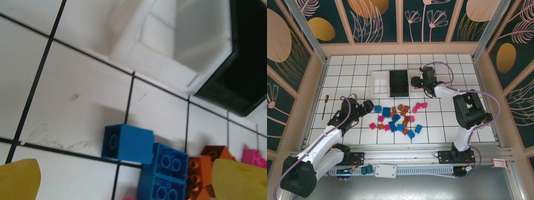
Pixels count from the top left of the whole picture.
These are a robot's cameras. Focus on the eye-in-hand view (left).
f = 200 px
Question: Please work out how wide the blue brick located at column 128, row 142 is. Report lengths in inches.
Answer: 1.2 in or so.

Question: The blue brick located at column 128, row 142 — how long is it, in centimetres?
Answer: I'd guess 5.0 cm.

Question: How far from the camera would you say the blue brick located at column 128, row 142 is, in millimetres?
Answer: It's 180 mm away.

